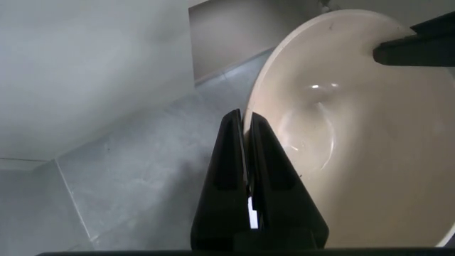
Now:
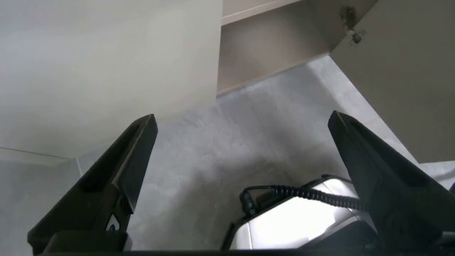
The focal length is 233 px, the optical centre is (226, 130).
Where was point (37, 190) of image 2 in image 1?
[14, 197]
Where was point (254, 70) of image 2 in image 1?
[232, 55]
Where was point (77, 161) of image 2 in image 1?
[57, 163]
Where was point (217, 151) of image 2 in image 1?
[201, 140]
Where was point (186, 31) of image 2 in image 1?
[151, 16]
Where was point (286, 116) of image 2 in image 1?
hidden
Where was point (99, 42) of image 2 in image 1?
[54, 32]
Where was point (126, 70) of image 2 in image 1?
[92, 62]
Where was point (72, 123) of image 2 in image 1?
[41, 123]
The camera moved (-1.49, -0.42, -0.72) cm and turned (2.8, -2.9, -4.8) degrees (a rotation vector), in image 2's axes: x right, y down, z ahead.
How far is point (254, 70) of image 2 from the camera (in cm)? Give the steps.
In image 1: (232, 55)
Lens distortion: small
Corrected for the turn = (232, 55) rotated by (-2.8, 2.9, 4.8) degrees = (249, 68)
Shift in x = 249 − 254 = -5 px, too small to triangulate
Depth ≈ 63.8 cm
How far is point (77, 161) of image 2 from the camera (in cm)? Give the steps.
In image 1: (57, 163)
Lens distortion: small
Corrected for the turn = (57, 163) rotated by (-2.8, 2.9, 4.8) degrees = (71, 160)
Shift in x = 71 − 77 = -6 px, too small to triangulate
Depth ≈ 65.1 cm
